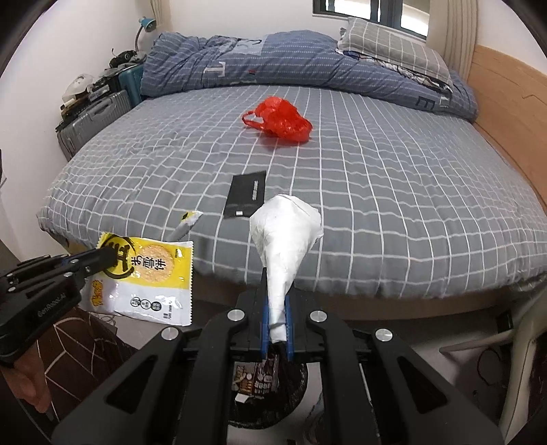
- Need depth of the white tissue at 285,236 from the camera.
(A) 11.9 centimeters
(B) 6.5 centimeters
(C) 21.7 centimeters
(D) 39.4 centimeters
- (A)
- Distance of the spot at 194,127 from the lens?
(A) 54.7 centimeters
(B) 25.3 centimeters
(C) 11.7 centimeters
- (A)
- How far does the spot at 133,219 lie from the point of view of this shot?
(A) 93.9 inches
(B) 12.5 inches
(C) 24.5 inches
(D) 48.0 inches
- (B)
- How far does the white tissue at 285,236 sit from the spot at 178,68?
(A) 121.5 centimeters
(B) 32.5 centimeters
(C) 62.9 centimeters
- (A)
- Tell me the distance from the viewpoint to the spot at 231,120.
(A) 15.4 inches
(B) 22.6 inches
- (B)
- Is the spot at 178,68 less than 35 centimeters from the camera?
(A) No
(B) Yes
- (A)
